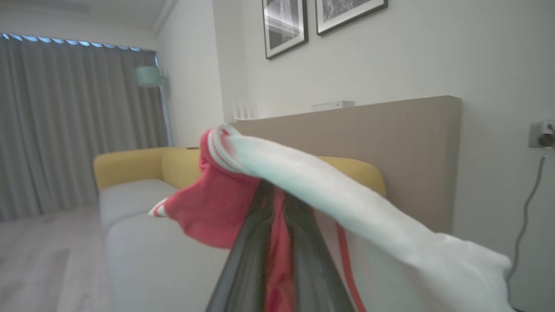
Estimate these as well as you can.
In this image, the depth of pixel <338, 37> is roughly one hundred twenty-one centimetres.
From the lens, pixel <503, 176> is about seventy-five centimetres away.
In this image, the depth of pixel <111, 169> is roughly two hundred seventeen centimetres.
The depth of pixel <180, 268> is seventy centimetres.
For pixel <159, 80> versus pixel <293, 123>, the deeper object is pixel <159, 80>.
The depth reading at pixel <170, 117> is two hundred ninety-seven centimetres.
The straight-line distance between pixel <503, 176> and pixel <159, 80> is three hundred twenty-four centimetres.
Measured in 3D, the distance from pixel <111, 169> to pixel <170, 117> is one hundred ten centimetres.
